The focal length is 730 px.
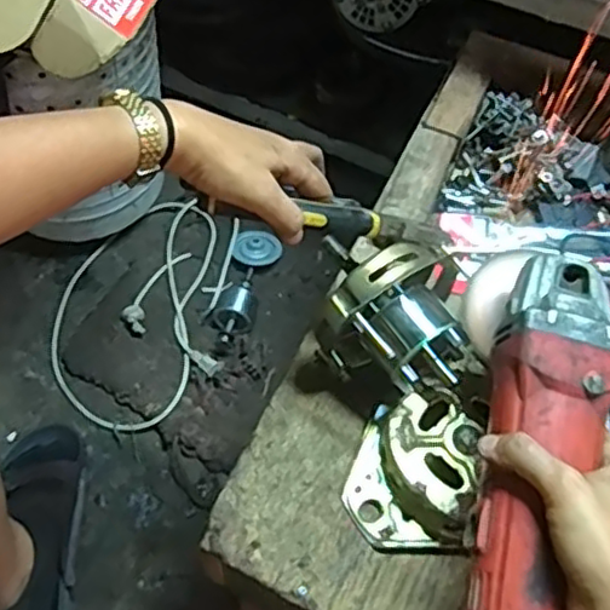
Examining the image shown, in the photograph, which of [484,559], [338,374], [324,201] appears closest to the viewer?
[484,559]

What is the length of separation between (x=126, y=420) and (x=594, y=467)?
23.85 inches

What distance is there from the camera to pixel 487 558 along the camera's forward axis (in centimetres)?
43.1

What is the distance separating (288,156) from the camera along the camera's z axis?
0.468 metres

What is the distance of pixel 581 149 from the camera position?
696mm

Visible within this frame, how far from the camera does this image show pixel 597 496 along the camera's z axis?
411 millimetres

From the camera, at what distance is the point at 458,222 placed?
685mm

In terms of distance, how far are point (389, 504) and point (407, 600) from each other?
0.204 feet

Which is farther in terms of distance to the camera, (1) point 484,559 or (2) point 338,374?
(2) point 338,374

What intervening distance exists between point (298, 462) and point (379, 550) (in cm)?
8.2

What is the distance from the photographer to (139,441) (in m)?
0.899

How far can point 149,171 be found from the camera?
416 millimetres

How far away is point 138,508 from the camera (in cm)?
86.6

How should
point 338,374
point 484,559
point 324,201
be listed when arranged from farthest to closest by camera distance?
point 338,374 → point 324,201 → point 484,559

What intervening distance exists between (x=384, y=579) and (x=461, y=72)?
485 millimetres

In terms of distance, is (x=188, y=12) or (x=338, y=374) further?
(x=188, y=12)

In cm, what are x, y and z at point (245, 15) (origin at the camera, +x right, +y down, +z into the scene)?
(-8.6, -41.0, 99.1)

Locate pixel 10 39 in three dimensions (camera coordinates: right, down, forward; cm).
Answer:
(-23.2, -20.9, 53.9)

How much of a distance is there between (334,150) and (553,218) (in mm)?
480

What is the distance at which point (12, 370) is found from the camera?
928mm

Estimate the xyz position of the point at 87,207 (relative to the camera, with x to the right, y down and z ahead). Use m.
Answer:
(-0.283, -0.128, 0.923)

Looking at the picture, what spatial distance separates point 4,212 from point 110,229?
64.4cm

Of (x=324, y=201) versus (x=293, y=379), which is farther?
(x=293, y=379)
